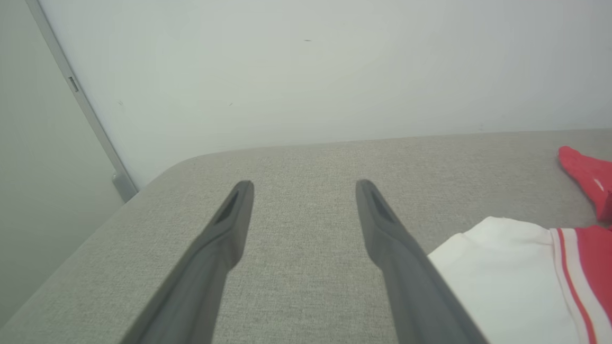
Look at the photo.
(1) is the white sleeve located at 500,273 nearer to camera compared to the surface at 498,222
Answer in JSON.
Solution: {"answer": true}
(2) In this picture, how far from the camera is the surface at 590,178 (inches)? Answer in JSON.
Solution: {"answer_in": 10}
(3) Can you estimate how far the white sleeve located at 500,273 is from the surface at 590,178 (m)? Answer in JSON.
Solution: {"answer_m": 0.16}
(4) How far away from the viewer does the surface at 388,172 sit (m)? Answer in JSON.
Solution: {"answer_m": 0.34}
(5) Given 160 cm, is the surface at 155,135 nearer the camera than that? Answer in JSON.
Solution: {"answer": true}
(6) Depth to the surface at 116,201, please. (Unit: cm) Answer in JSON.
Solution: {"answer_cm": 78}
